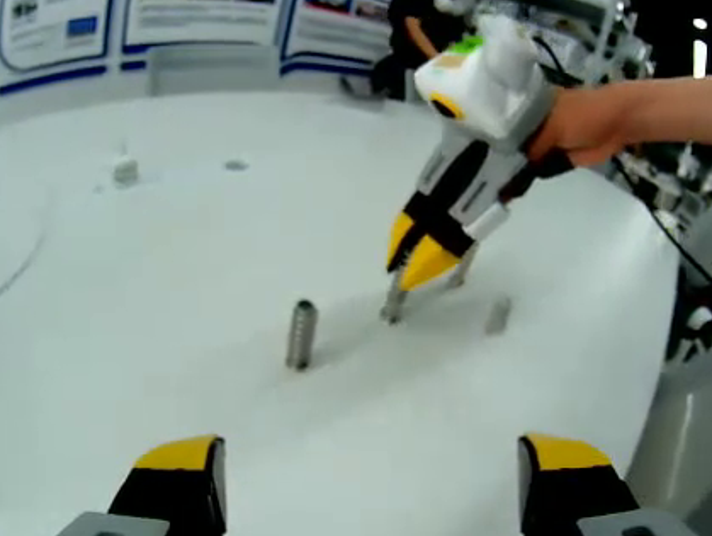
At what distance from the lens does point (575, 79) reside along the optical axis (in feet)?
5.820

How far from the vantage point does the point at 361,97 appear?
1034 mm

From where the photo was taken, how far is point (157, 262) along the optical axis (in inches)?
11.92

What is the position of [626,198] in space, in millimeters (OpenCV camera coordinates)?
(1122, -296, 1178)

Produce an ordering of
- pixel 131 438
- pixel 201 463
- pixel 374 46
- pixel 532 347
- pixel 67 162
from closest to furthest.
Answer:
pixel 201 463, pixel 131 438, pixel 532 347, pixel 67 162, pixel 374 46

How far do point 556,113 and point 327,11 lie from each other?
2384 millimetres

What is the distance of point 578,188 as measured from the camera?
0.969 m

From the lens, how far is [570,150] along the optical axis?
0.763 ft

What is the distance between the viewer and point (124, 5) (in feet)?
4.015

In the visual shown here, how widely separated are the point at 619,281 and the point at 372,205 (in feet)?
1.429

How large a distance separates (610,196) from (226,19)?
2.140m

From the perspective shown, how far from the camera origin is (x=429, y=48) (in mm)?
1296

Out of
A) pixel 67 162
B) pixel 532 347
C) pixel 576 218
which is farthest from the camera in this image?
pixel 576 218

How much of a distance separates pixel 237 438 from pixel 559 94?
31.7 cm

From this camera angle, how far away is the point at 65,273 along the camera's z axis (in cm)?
25.9

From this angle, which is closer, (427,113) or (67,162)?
(67,162)

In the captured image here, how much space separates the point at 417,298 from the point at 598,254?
0.453m

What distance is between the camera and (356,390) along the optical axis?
24.6 cm

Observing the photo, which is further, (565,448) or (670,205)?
(670,205)

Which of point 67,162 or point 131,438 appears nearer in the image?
point 131,438

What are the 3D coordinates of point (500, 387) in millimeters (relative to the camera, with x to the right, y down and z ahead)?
(119, 99, 272)

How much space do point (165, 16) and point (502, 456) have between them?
2245mm

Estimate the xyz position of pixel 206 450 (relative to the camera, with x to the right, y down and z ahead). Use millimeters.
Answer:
(-44, 52, 89)
